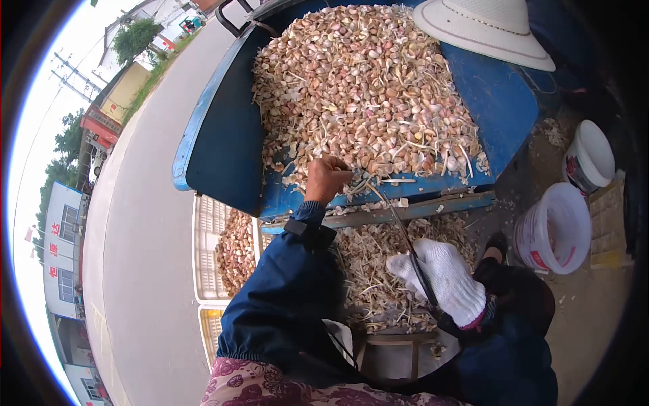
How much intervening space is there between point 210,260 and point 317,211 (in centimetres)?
72.5

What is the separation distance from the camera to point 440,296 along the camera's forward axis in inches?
7.76

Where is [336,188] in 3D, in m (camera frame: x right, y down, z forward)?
(0.022, -0.035, 0.389)

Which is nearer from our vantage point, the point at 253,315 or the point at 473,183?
the point at 253,315

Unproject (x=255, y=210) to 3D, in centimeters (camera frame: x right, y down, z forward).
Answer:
(-19.8, 1.0, 56.9)

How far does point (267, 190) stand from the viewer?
58.3 cm

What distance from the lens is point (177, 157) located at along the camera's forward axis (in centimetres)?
40.5

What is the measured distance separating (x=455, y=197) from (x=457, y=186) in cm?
2.6

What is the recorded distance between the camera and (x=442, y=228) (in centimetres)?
69.1

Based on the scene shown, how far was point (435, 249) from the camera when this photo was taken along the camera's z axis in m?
0.232

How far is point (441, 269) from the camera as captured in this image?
210 millimetres

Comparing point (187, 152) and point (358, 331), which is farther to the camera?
point (358, 331)

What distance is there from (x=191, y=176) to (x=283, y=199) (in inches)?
9.81

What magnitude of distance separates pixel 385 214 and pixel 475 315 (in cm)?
29.6

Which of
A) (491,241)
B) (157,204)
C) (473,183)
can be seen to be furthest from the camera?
(157,204)

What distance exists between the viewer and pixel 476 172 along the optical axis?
1.216 feet

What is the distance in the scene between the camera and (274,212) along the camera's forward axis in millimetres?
547

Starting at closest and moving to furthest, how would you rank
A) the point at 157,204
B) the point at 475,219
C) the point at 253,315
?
the point at 253,315 → the point at 475,219 → the point at 157,204

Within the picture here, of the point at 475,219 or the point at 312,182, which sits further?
the point at 475,219

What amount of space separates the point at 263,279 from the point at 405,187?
337 mm

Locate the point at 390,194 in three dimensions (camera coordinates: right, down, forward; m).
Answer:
(0.142, -0.029, 0.438)

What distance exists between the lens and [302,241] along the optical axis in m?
0.333

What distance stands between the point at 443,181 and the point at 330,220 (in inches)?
10.82
